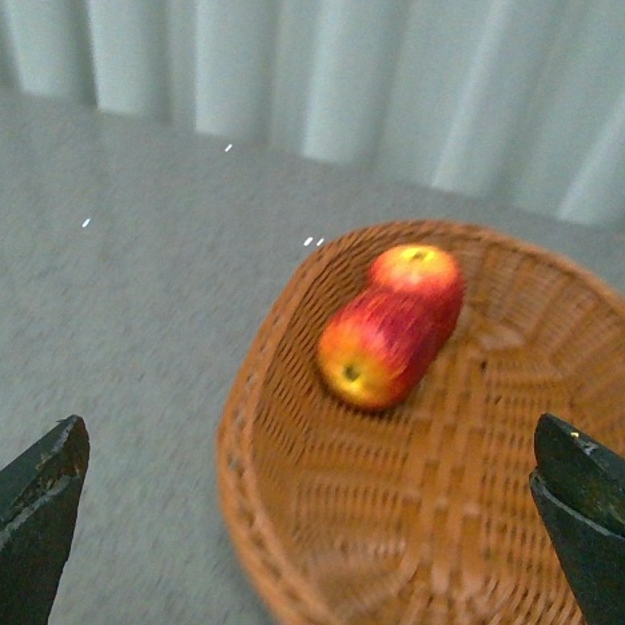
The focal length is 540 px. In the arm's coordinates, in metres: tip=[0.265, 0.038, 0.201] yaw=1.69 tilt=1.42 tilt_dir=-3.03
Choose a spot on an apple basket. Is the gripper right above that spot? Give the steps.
Apple basket: pixel (395, 514)
Where the gripper would land: below the image
Gap right in the image ≈ 0.079 m
Gap up in the image ≈ 0.088 m
Image right, in the arm's axes = (cos(yaw), sin(yaw)) = (cos(1.69), sin(1.69)) = (-0.119, 0.993)
Image up, in the arm's axes = (-sin(yaw), cos(yaw)) = (-0.993, -0.119)
Move = gap right × image right + gap up × image up = 0.079 × (-0.119, 0.993) + 0.088 × (-0.993, -0.119) = (-0.097, 0.068) m
Target = tip + move = (0.265, 0.038) + (-0.097, 0.068) = (0.168, 0.106) m
Distance to move = √((-0.097)² + 0.068²) = 0.118 m
Lined up (within 0.02 m)? 0.118 ≥ 0.02, so no
